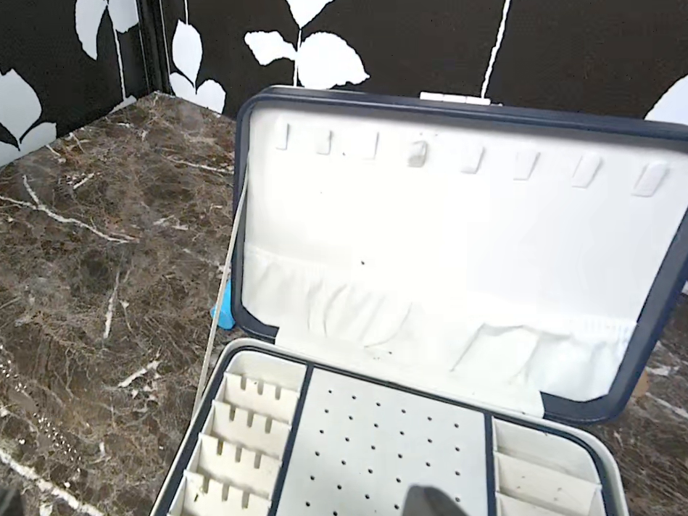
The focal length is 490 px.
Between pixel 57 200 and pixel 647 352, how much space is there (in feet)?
1.880

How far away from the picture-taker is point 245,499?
27.3 centimetres

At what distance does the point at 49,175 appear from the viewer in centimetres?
58.3

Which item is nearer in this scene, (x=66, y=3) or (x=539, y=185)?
(x=539, y=185)

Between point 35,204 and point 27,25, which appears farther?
point 27,25

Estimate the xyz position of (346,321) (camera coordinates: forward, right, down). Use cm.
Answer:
(34.4, -0.2, 3.9)

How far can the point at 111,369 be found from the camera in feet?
1.285

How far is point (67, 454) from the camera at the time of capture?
0.333 meters

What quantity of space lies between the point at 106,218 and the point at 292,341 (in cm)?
32.3

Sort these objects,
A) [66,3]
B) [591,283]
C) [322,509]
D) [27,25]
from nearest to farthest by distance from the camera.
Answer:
[322,509], [591,283], [27,25], [66,3]

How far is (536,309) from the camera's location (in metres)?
0.317

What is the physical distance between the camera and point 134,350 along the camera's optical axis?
0.408 metres

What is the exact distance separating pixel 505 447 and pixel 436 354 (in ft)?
0.194

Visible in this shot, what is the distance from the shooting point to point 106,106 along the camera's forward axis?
2.464 feet

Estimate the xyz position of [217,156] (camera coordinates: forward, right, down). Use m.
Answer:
(0.650, -0.174, -0.130)

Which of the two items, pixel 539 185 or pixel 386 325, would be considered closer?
pixel 539 185

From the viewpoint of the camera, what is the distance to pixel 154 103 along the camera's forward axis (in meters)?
0.761

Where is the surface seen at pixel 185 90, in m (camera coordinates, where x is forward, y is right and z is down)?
(0.803, -0.275, -0.274)

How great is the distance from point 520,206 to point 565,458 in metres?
0.138

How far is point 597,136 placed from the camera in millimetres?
268

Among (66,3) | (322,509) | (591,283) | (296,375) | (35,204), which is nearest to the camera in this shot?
(322,509)

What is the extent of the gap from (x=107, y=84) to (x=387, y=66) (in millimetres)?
464

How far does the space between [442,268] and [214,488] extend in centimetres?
17.8
